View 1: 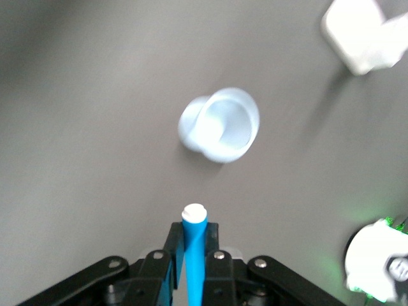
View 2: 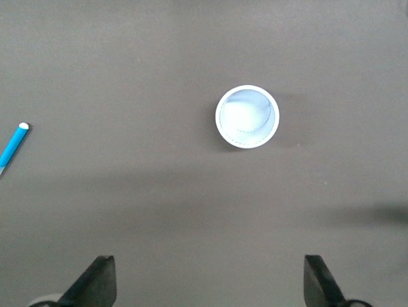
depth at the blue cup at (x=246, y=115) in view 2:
54.2 centimetres
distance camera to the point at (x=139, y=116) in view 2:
57.7 centimetres
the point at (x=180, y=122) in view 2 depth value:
57.1 centimetres
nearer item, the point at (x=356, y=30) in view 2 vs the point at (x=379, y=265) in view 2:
The point at (x=356, y=30) in view 2
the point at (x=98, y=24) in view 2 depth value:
54.7 centimetres
